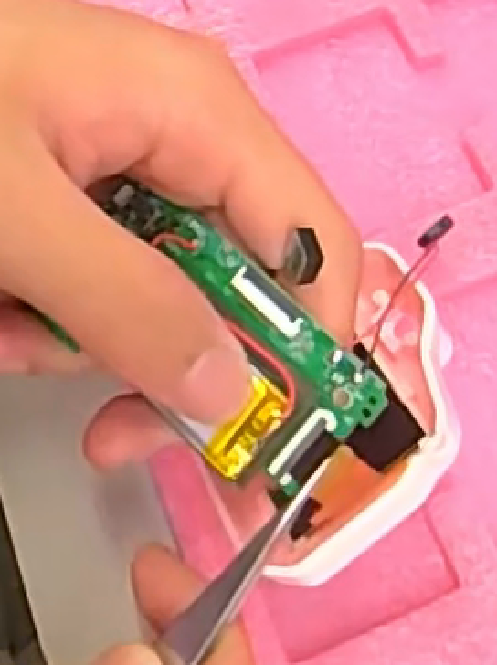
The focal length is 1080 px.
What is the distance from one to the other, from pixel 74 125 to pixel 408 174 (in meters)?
0.123

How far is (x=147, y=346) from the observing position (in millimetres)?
197

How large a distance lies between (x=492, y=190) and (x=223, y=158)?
0.105m

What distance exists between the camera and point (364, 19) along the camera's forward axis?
12.10 inches

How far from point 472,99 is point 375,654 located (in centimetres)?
15.0

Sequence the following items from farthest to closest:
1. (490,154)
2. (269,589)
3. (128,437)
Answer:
(490,154), (269,589), (128,437)

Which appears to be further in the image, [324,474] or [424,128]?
[424,128]

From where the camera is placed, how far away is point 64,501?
11.03 inches

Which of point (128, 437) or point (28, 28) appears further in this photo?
point (128, 437)

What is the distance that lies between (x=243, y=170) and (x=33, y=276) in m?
0.047

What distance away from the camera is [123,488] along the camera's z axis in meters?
0.281

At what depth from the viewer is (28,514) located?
0.279 m

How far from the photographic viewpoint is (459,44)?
12.26 inches

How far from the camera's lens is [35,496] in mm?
280

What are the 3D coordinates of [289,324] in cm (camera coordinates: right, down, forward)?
(0.8, -0.2, 21.9)

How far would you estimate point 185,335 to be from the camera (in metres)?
0.199

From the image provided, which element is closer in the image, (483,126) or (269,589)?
(269,589)

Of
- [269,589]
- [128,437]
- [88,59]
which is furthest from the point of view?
[269,589]

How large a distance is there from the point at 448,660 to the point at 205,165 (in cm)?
12.2

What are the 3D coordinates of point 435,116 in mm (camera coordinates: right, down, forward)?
(54, -62, 302)

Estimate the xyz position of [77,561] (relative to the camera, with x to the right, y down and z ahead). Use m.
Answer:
(-0.042, 0.055, 0.278)

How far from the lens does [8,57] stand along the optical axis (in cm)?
19.5

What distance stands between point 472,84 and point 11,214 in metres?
0.168
